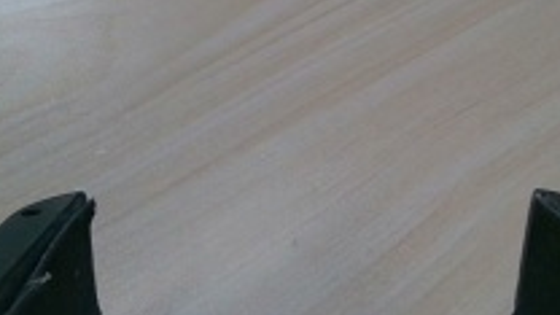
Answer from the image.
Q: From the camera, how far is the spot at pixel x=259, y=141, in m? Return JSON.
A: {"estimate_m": 0.166}
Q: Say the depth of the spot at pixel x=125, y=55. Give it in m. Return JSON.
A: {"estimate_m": 0.174}
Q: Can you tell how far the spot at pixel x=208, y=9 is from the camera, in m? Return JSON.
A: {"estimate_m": 0.194}
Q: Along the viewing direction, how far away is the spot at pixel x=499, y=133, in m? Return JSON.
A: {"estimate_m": 0.188}
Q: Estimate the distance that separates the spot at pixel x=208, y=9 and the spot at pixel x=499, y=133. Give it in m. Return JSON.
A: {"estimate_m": 0.101}
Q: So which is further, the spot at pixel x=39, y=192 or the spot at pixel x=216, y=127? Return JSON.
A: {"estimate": "spot at pixel x=216, y=127"}
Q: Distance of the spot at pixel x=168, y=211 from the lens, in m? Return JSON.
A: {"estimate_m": 0.146}
